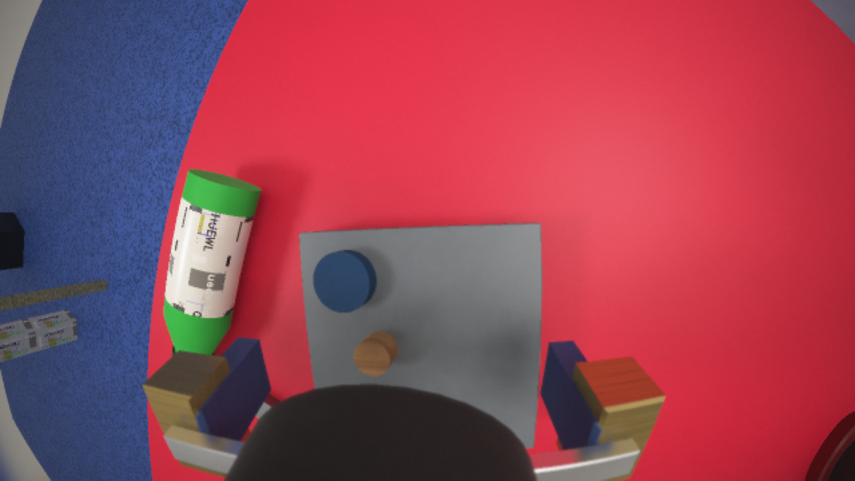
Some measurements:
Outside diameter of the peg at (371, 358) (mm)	17 millimetres
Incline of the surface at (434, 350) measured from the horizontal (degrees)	0°
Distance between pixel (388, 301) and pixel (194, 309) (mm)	114 millimetres
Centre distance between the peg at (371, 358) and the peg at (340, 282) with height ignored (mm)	36 millimetres
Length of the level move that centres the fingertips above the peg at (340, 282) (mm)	43 millimetres
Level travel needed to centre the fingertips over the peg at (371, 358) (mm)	22 millimetres
